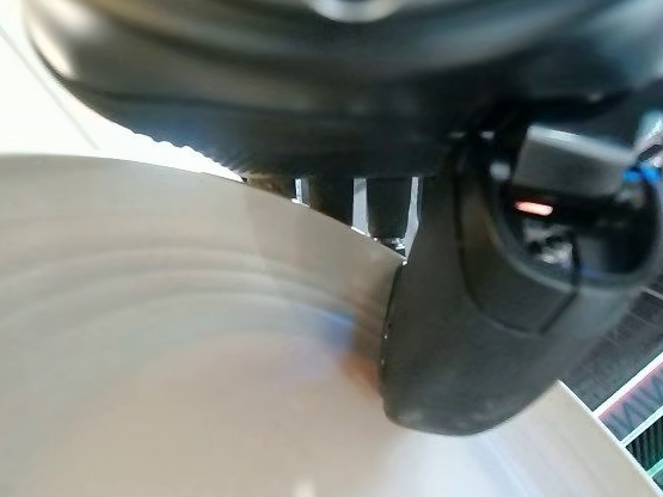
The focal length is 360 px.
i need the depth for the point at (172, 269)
0.069 m.
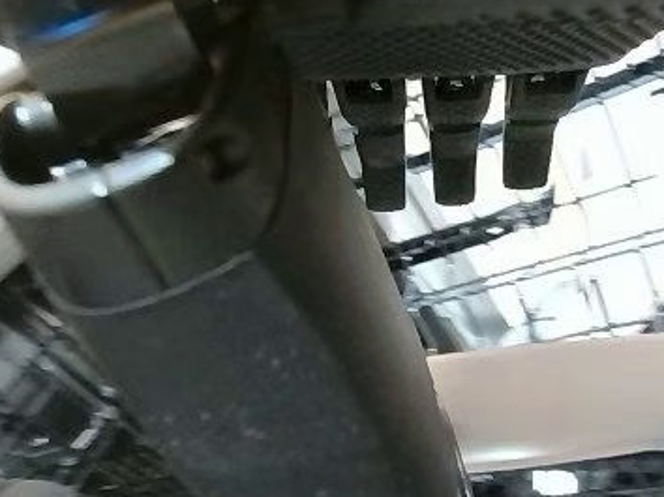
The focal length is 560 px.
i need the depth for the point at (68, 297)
0.068 m.
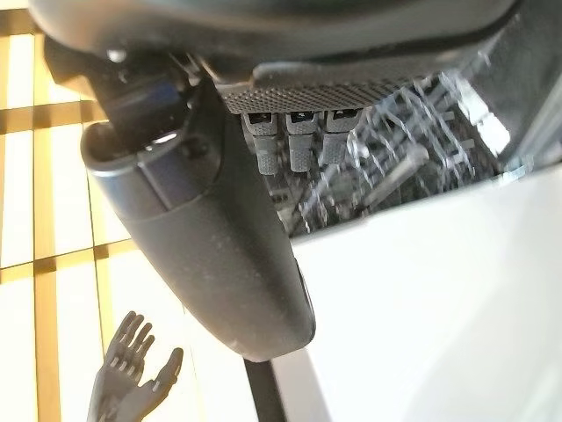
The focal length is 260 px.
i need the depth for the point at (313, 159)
0.158 m.
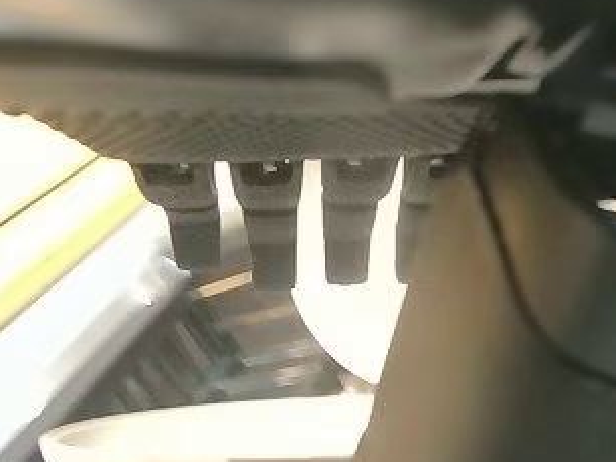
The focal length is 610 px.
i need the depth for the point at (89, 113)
0.070 m.
